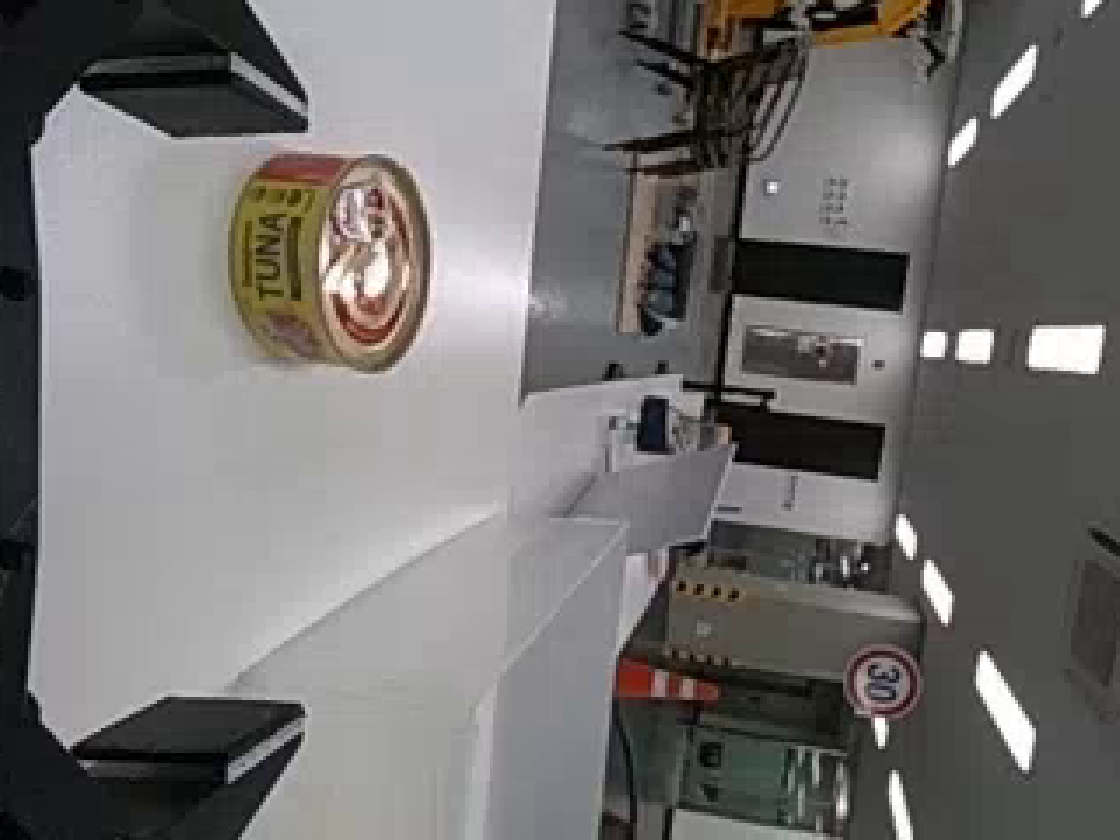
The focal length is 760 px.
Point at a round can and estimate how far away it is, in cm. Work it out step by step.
Pixel: (334, 246)
Endpoints: (330, 155), (330, 362)
Apparent size = 362 - 155 = 207 px
True size ≈ 6.8 cm
Depth = focal length * true size / apparent size = 760 * 6.8 / 207 = 25.0 cm
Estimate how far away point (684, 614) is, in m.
8.097
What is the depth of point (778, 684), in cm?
1171.6
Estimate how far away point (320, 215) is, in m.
0.237
